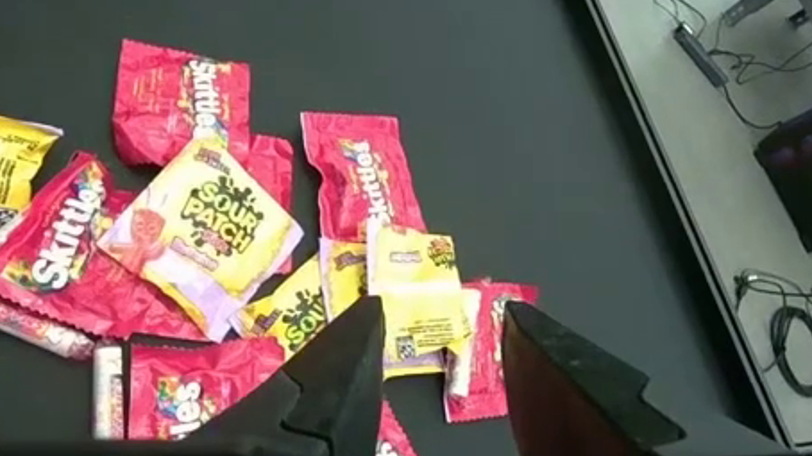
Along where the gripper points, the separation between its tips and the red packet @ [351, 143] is 10.3in.
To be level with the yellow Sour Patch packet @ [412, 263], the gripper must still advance 8.3in.
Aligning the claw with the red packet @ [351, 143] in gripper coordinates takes 1.5in left and 1.1in down.
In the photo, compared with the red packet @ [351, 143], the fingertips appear lower.
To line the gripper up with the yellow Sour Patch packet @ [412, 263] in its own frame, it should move 0.1in left and 3.4in down.
